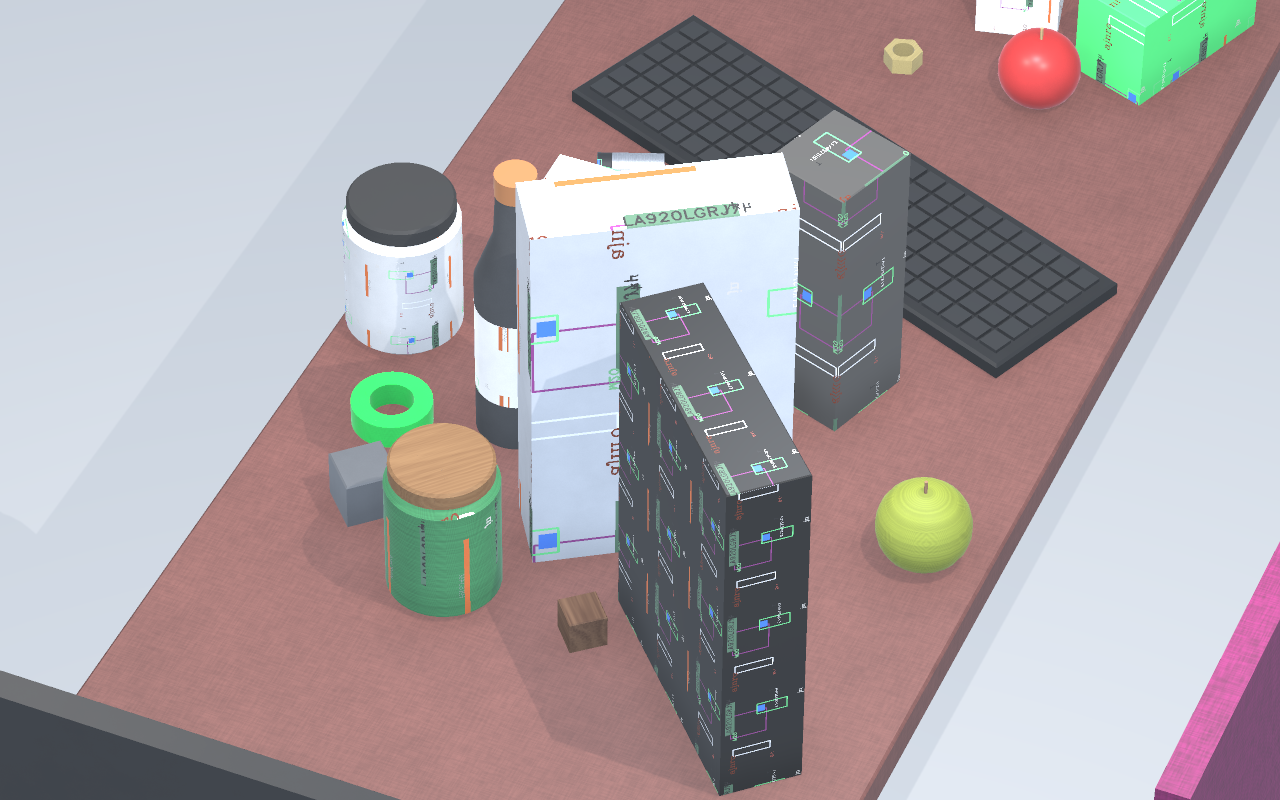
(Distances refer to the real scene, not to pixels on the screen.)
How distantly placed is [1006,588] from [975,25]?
2.204 feet

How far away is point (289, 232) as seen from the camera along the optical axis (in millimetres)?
5306

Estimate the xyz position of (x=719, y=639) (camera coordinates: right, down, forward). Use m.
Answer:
(0.052, 0.155, 3.794)

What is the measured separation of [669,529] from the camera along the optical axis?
3849mm

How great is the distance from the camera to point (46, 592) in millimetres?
4963

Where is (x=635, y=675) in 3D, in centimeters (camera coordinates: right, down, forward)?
(-0.3, 18.7, 397.0)

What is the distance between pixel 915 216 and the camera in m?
4.294

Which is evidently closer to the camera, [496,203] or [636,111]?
[496,203]

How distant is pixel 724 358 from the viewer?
3794mm

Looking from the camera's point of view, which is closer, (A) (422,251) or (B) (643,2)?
(A) (422,251)

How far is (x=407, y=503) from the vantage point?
12.944 feet

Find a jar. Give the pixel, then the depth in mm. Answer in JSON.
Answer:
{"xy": [403, 258], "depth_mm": 4135}

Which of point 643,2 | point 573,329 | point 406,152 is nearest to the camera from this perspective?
point 573,329

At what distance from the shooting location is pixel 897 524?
13.145 feet

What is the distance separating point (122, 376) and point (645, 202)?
1.373 meters

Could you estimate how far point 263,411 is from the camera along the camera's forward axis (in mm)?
5130

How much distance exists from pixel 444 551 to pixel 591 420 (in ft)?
0.438

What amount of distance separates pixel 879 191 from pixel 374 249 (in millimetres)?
370
